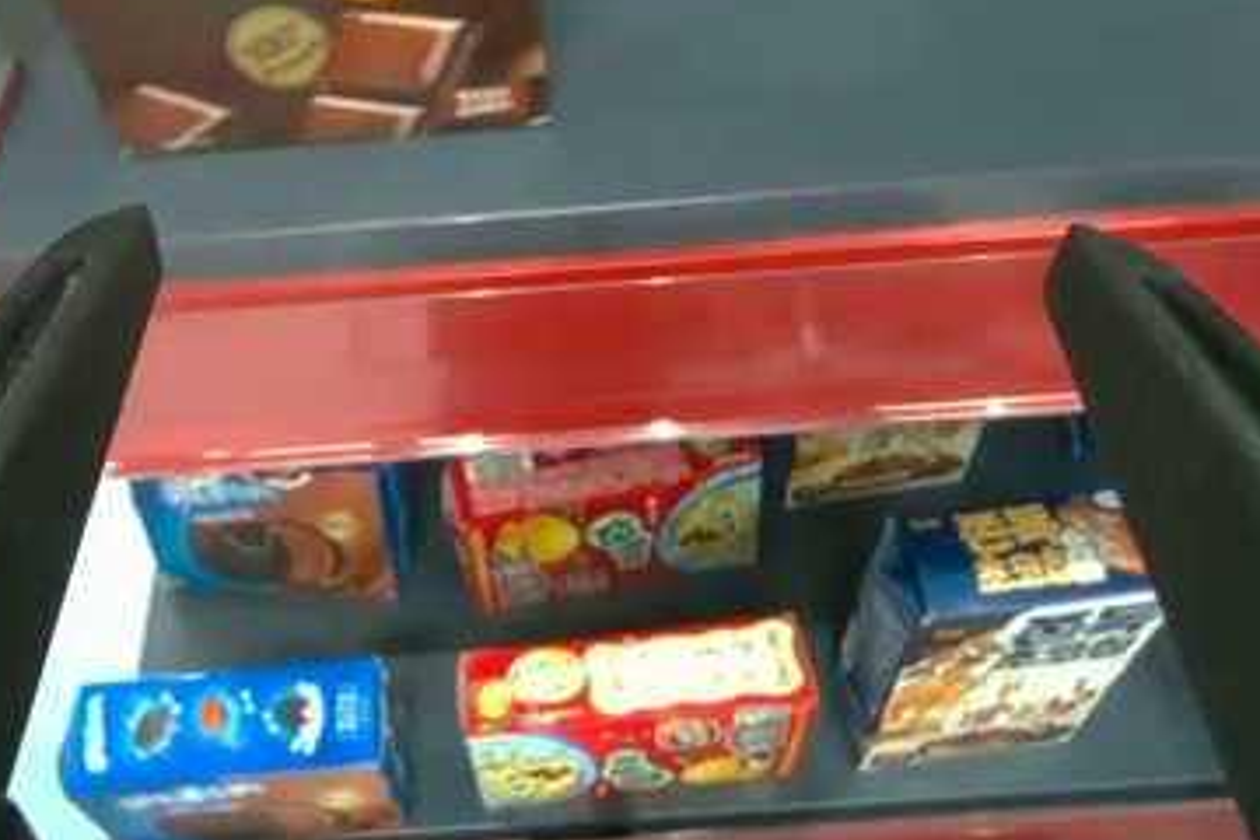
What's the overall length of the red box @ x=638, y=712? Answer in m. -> 0.138
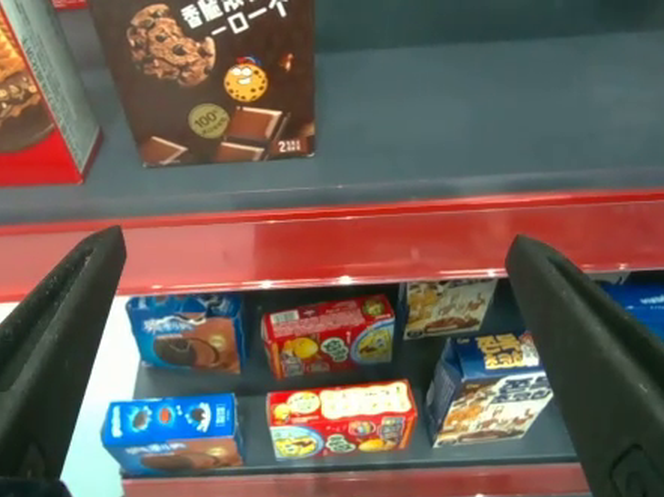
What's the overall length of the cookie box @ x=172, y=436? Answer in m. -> 0.126
